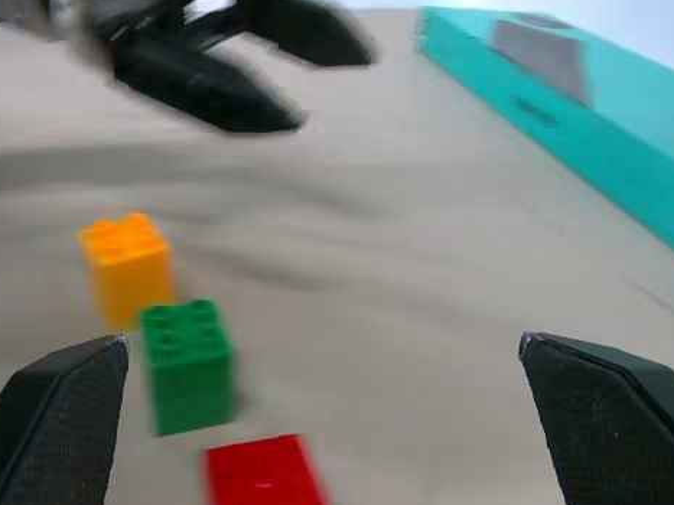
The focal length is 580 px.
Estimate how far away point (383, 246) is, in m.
0.310
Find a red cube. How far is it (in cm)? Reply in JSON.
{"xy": [267, 504], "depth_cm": 14.8}
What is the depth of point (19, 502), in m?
0.061
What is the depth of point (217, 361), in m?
0.190
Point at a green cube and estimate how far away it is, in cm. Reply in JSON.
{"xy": [186, 345], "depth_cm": 19.2}
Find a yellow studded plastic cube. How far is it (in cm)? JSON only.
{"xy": [129, 257], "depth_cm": 22.8}
